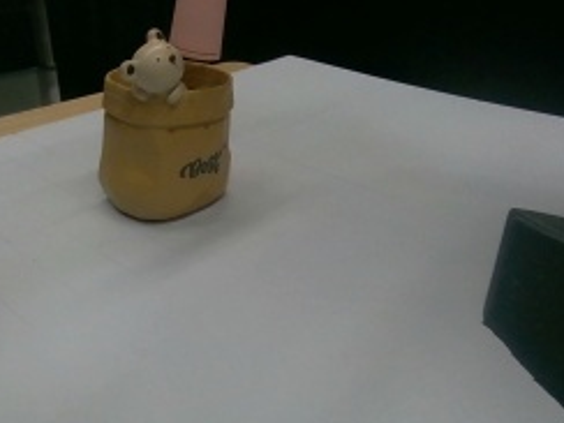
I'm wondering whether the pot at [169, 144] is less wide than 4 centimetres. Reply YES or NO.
NO
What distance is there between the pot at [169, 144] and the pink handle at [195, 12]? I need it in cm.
about 8.0 centimetres
